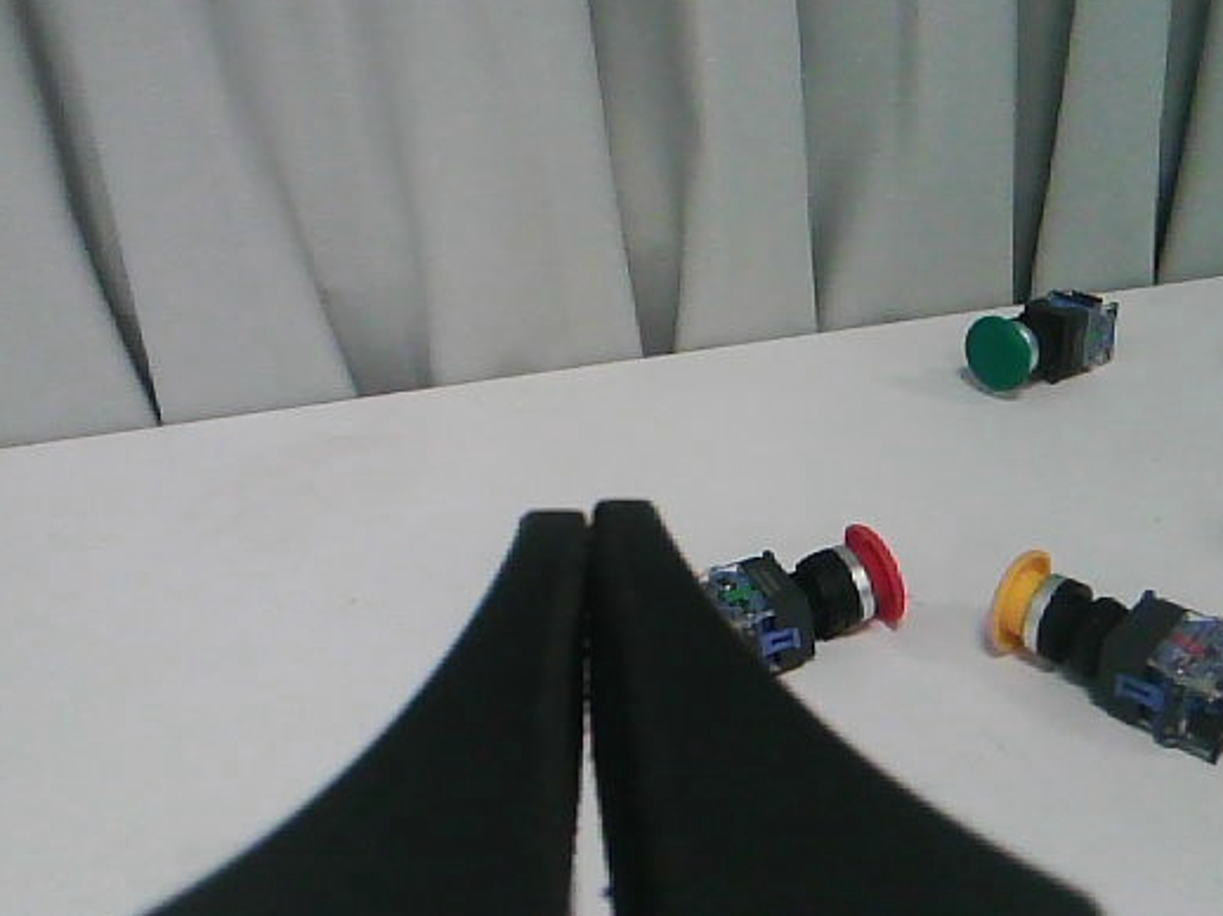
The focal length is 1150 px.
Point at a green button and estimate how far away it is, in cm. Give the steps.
Location: (1002, 345)
Edge pixels: (1002, 317), (1002, 390)
Span in the image = 390 - 317 = 73 px
Real span: about 3.7 cm
Distance = focal length * real span / span in the image = 1150 * 3.7 / 73 = 58.3 cm
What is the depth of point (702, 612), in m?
0.10
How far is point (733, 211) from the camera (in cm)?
63.6
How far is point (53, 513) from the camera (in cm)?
58.7
